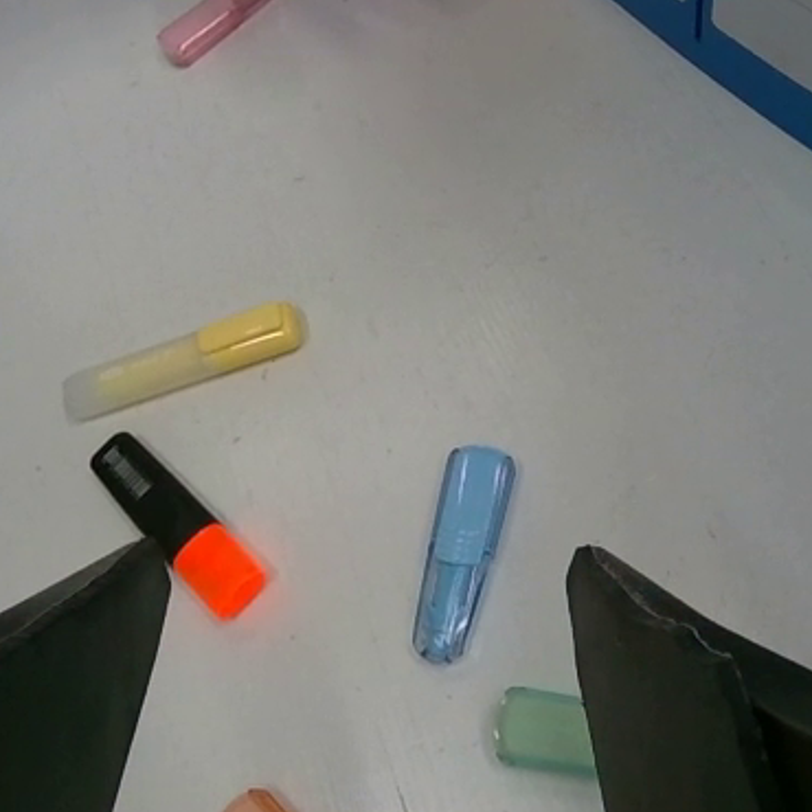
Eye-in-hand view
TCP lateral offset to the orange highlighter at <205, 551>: 7.5 centimetres left
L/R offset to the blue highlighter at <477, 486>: 3.4 centimetres right
